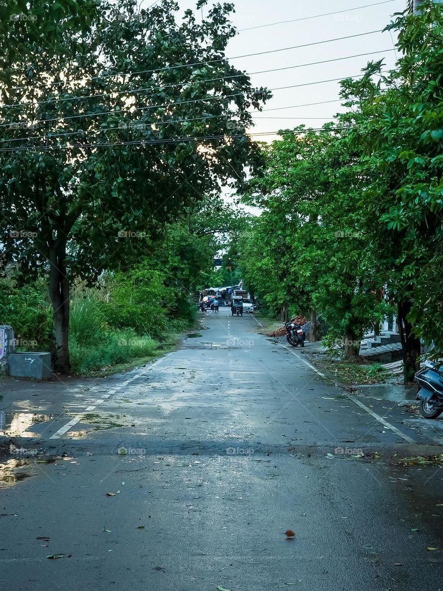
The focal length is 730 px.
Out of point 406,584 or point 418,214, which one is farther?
point 418,214

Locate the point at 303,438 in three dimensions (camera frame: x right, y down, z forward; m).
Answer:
(1.30, 2.26, 11.39)

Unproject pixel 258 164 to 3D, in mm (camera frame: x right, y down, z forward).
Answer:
(938, -3310, 18394)

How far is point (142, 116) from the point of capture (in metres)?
18.2

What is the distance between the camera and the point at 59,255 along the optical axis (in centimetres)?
2108

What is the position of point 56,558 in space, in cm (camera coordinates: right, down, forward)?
(-133, 211, 580)

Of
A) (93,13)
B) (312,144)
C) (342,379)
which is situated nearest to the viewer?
(93,13)

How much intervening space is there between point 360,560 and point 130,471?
154 inches

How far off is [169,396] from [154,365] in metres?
8.61

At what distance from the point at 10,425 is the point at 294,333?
86.9ft

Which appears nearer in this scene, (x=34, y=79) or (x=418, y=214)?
(x=418, y=214)

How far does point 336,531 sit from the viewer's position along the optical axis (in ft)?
21.7

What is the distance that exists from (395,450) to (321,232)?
53.4ft

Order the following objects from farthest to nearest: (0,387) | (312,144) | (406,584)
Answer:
(312,144)
(0,387)
(406,584)

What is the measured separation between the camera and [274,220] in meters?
31.4

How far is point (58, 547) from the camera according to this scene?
6.07 meters

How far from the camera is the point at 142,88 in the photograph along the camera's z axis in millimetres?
18798

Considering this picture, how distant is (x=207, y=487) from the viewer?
8223 millimetres

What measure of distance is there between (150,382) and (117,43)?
9.01 m

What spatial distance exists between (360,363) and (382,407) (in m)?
11.7

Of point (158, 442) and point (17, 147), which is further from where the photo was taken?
point (17, 147)

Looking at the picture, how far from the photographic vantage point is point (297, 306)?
4245cm

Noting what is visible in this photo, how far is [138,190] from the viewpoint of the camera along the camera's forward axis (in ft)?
59.5
